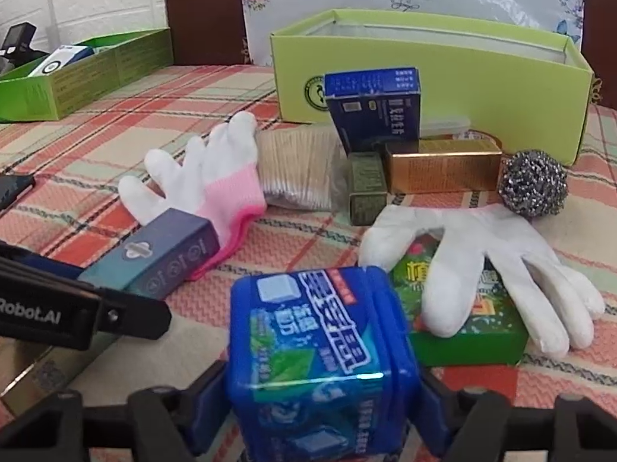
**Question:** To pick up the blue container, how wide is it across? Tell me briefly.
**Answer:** roughly 5.1 cm

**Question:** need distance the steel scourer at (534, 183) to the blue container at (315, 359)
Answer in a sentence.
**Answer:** I'd say 19.2 cm.

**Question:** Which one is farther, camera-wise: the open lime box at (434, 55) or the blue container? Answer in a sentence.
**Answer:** The open lime box, it's more distant.

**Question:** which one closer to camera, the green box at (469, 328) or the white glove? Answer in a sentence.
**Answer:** The closer one is the green box.

